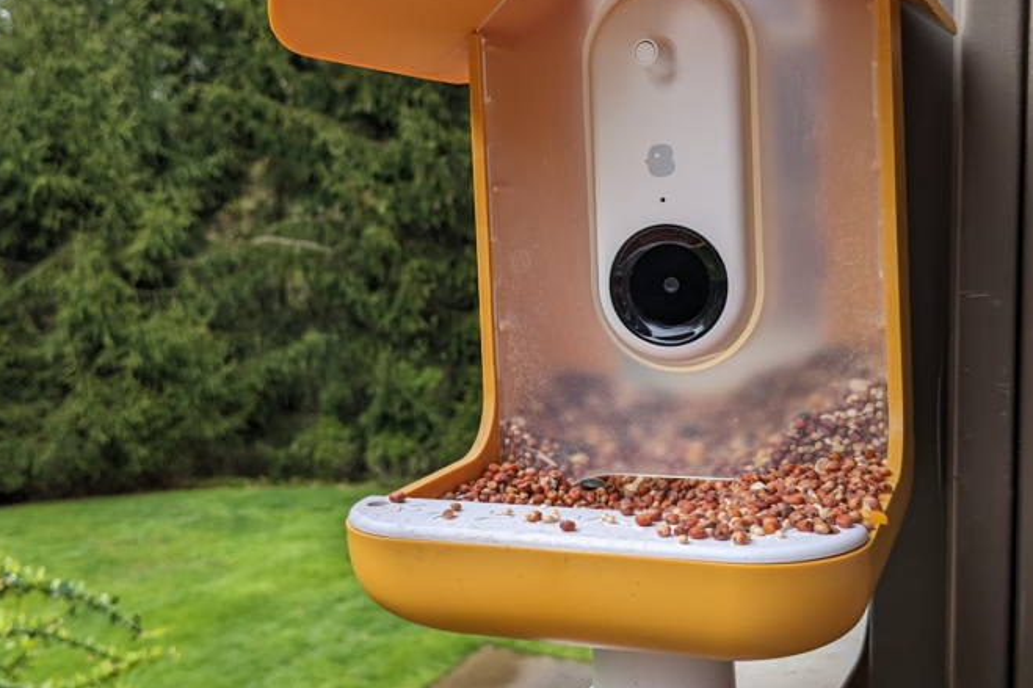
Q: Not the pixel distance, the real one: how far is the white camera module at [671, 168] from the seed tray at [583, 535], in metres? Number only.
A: 0.116
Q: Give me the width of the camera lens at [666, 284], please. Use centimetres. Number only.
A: 3.3
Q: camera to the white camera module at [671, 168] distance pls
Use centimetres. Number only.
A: 44.9
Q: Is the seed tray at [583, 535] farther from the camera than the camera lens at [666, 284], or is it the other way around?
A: camera lens
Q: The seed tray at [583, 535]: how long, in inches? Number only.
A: 4.6
